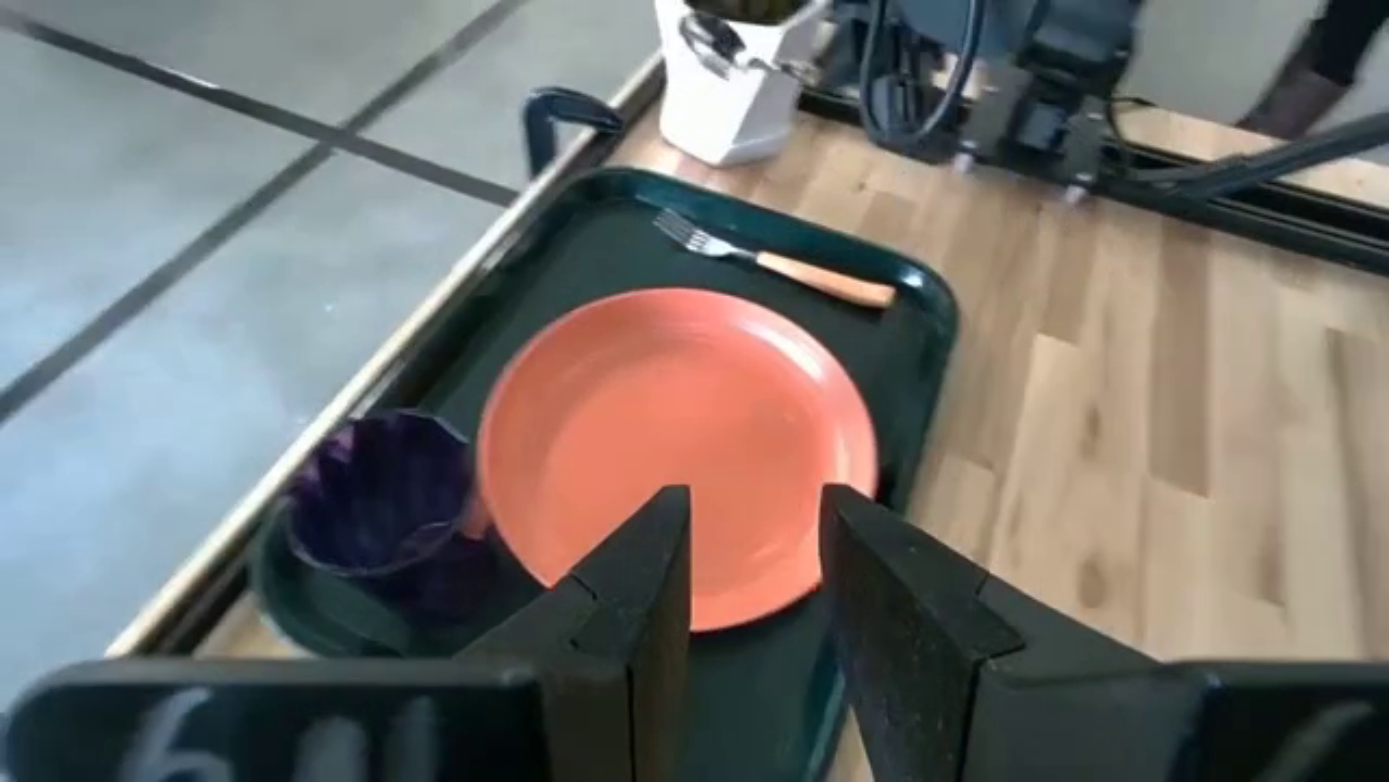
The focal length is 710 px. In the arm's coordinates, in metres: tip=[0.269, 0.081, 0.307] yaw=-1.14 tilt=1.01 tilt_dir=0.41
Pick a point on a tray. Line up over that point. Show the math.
Tray: at (765, 691)
Where the gripper would land: below the image
Error right in the image ≈ 0.036 m
Error up in the image ≈ 0.061 m
Image right, in the arm's axes = (cos(yaw), sin(yaw)) = (cos(-1.14), sin(-1.14)) = (0.418, -0.909)
Image up, in the arm's axes = (-sin(yaw), cos(yaw)) = (0.909, 0.418)
Move = error right × image right + error up × image up = 0.036 × (0.418, -0.909) + 0.061 × (0.909, 0.418) = (0.070, -0.007) m
Target = tip + move = (0.269, 0.081) + (0.070, -0.007) = (0.339, 0.074) m
Distance to move = √(0.070² + (-0.007)²) = 0.070 m
Lined up already (within 0.02 m)? 0.070 ≥ 0.02, so no
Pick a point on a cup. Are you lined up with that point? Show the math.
Cup: at (383, 520)
Where the gripper would land: below the image
Error right in the image ≈ -0.184 m
Error up in the image ≈ 0.140 m
Image right, in the arm's axes = (cos(yaw), sin(yaw)) = (cos(-1.14), sin(-1.14)) = (0.418, -0.909)
Image up, in the arm's axes = (-sin(yaw), cos(yaw)) = (0.909, 0.418)
Move = error right × image right + error up × image up = -0.184 × (0.418, -0.909) + 0.140 × (0.909, 0.418) = (0.050, 0.226) m
Target = tip + move = (0.269, 0.081) + (0.050, 0.226) = (0.319, 0.307) m
Distance to move = √(0.050² + 0.226²) = 0.231 m
Lined up (within 0.02 m)? 0.231 ≥ 0.02, so no
